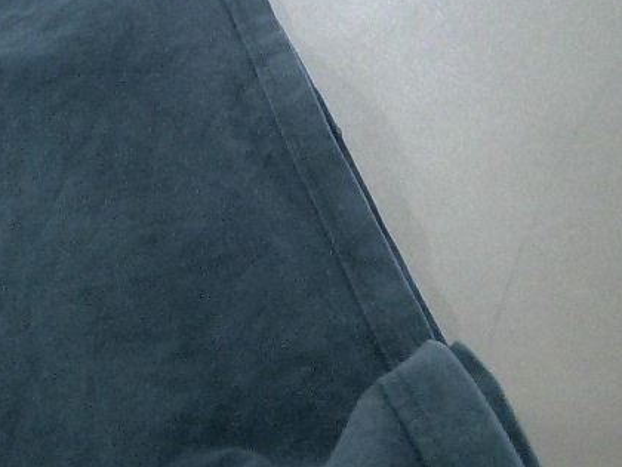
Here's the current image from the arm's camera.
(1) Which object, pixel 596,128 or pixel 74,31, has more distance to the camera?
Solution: pixel 74,31
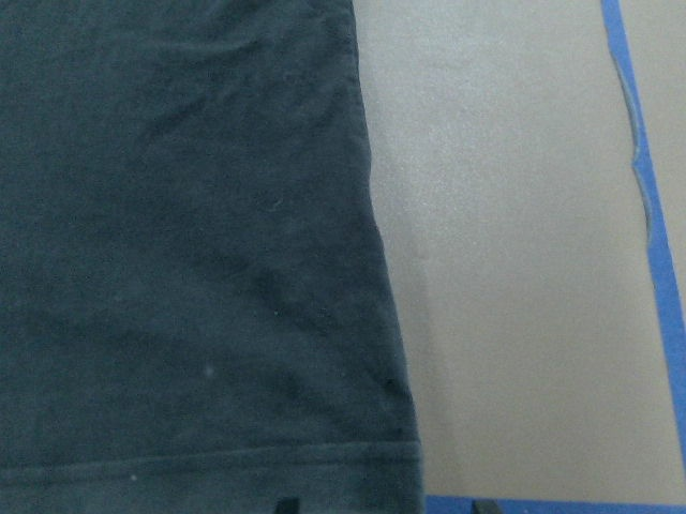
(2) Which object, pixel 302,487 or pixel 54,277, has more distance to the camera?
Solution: pixel 54,277
